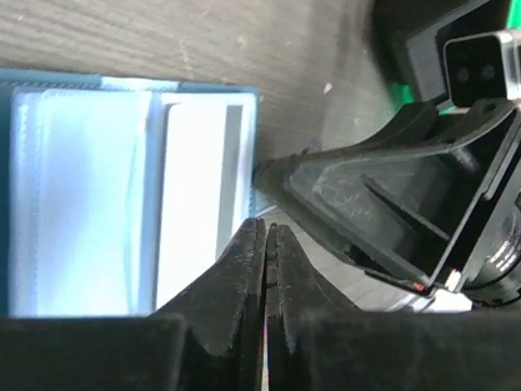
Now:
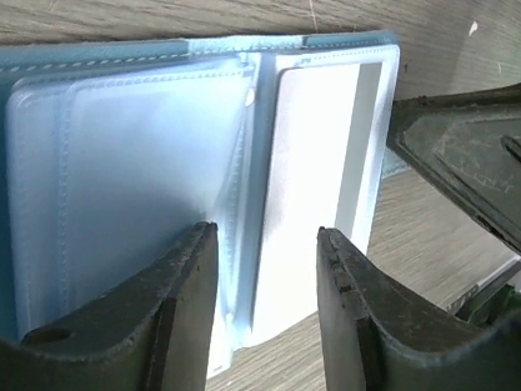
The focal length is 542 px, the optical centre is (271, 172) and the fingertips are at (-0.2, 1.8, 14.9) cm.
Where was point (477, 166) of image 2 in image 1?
[346, 200]
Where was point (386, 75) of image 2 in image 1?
[247, 116]
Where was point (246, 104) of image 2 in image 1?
[143, 129]
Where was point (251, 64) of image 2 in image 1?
[145, 98]
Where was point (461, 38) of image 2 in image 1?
[318, 95]
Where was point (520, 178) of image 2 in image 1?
[377, 207]
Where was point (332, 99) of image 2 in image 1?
[207, 131]
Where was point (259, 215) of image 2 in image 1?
[152, 223]
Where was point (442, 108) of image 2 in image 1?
[317, 156]
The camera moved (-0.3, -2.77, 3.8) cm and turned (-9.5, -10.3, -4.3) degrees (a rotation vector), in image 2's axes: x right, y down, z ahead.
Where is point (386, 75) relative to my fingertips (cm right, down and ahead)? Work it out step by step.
Match in image 1: (247, 116)
Lens distortion: small
Without the rotation = (247, 116) rotated by (9.5, 10.3, 4.3) degrees = (354, 24)
Shift in y = 24 − 75 = -51 px
Pixels from centre = 24 − 172 = -148 px
Depth = (focal length × move down − pixels from centre × move ahead) / shift = (542 × (-2.77) − (-148) × 3.8) / (-51) = (-1501.34 − (-562.4)) / (-51) = -938.94 / (-51) = 18.4 cm
Right of the camera = (x − centre x) × depth / focal length = (386 − 271) × 18.4 / 542 = 3.9 cm
Down from the camera = (y − centre y) × depth / focal length = (75 − 172) × 18.4 / 542 = -3.3 cm
Offset = (right, down, depth) − fingertips = (3.9, -3.3, 18.4) − (-0.2, 1.8, 14.9) = (4.1, -5.1, 3.5) cm
Would closing now pinch that exact spot? no
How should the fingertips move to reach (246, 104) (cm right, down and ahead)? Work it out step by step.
Match in image 1: (143, 129)
Lens distortion: small
Without the rotation = (143, 129) rotated by (9.5, 10.3, 4.3) degrees = (248, 33)
Shift in y = 33 − 104 = -71 px
Pixels from centre = 33 − 172 = -139 px
Depth = (focal length × move down − pixels from centre × move ahead) / shift = (542 × (-2.77) − (-139) × 3.8) / (-71) = (-1501.34 − (-528.2)) / (-71) = -973.14 / (-71) = 13.7 cm
Right of the camera = (x − centre x) × depth / focal length = (246 − 271) × 13.7 / 542 = -0.6 cm
Down from the camera = (y − centre y) × depth / focal length = (104 − 172) × 13.7 / 542 = -1.7 cm
Offset = (right, down, depth) − fingertips = (-0.6, -1.7, 13.7) − (-0.2, 1.8, 14.9) = (-0.4, -3.5, -1.2) cm
Would closing now pinch that exact spot? no
